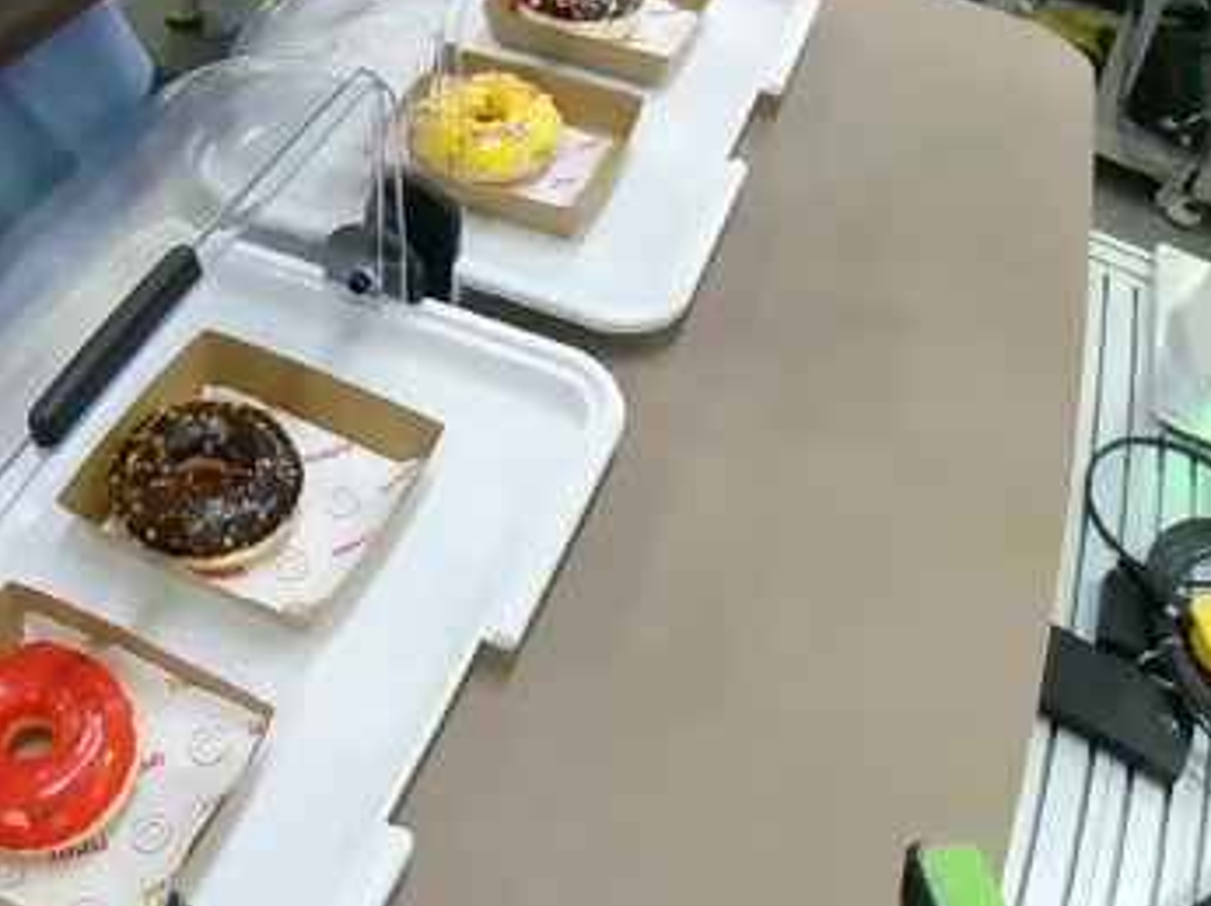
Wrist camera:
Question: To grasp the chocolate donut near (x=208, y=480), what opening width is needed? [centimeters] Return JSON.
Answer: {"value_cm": 8.7}

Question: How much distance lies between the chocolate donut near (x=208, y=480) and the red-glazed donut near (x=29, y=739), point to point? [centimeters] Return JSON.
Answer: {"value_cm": 14.9}

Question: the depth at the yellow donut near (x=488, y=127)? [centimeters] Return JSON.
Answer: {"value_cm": 74.2}

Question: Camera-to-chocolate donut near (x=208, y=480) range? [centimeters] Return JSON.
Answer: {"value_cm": 58.6}

